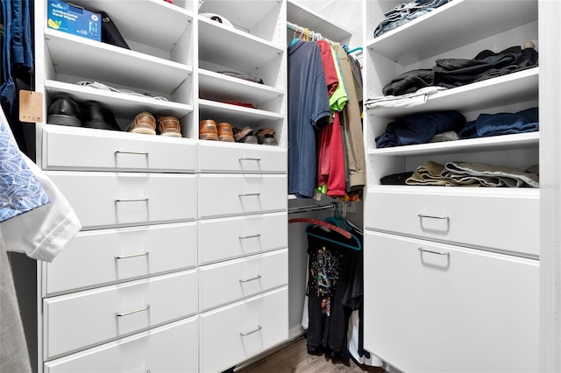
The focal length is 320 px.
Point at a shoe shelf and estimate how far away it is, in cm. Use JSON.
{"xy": [120, 101], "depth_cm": 107.2}
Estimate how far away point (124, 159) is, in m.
1.011
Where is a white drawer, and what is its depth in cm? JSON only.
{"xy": [461, 216], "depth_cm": 110.6}
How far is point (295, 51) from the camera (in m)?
1.468
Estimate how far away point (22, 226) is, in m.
0.639
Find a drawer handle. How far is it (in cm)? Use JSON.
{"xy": [133, 312], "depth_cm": 102.5}
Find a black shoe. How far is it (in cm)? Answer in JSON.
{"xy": [98, 116], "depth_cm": 103.9}
